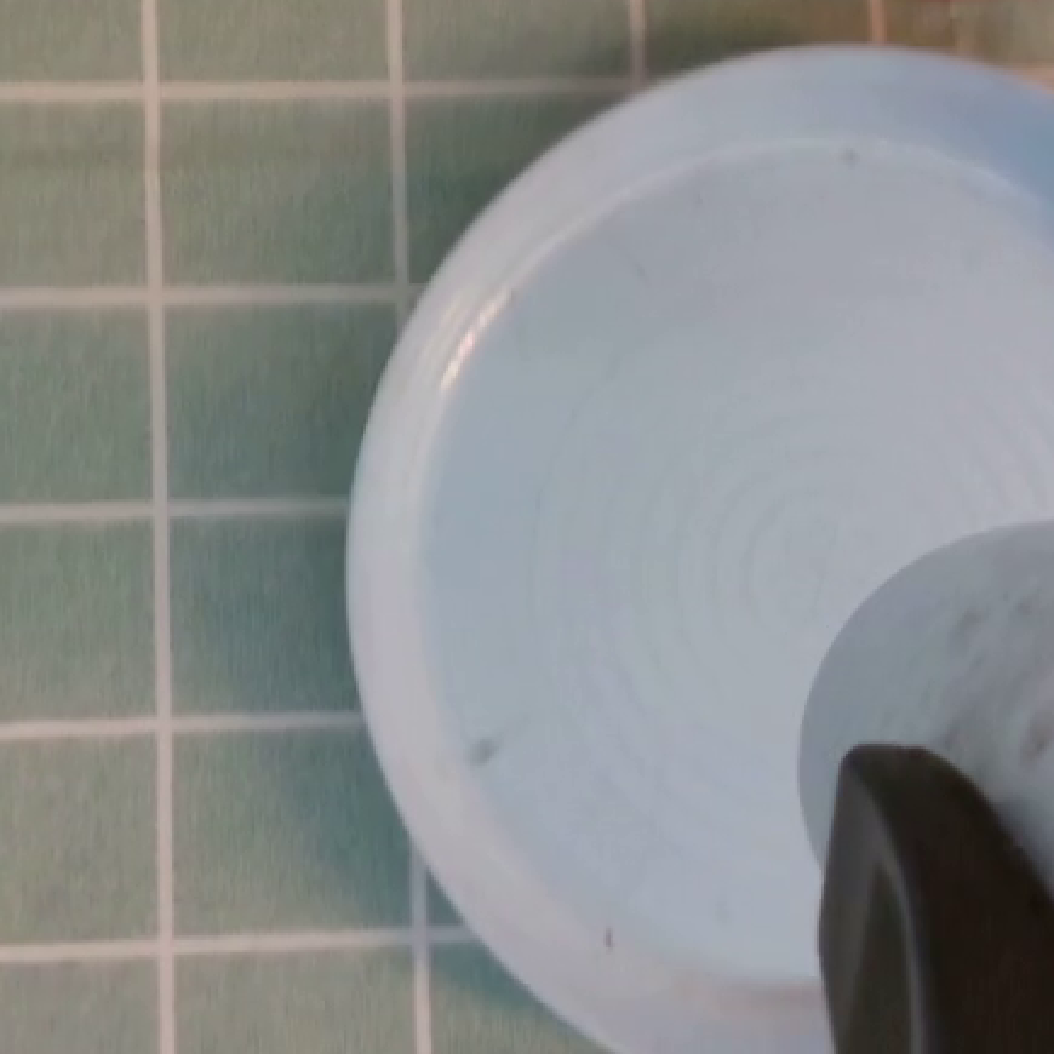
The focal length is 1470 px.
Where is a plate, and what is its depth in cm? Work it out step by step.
Pixel: (694, 543)
Endpoints: (466, 921), (1004, 75)
Apparent size = sqrt((1004 - 466)**2 + (921 - 75)**2) = 1003 px
Actual size ~ 20.4 cm
Depth = focal length * actual size / apparent size = 1470 * 20.4 / 1003 = 29.9 cm
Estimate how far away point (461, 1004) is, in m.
0.30
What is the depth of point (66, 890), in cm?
29.9
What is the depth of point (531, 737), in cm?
30.3
